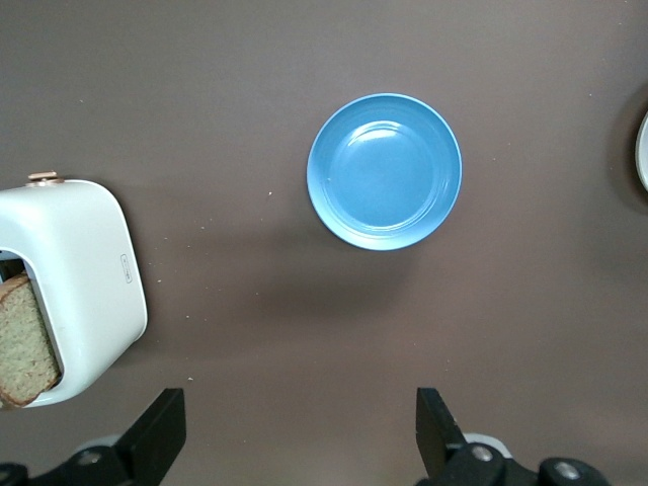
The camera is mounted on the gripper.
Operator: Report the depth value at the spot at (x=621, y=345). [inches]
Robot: Its depth is about 23.8in.
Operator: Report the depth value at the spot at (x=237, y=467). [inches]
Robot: Its depth is about 24.8in.
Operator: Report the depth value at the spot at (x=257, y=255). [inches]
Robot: Its depth is about 21.5in.
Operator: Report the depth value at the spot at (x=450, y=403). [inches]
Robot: Its depth is about 24.3in.
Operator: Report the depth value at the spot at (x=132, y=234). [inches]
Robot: Its depth is about 20.9in.
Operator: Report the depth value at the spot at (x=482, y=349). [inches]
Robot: Its depth is about 23.5in.
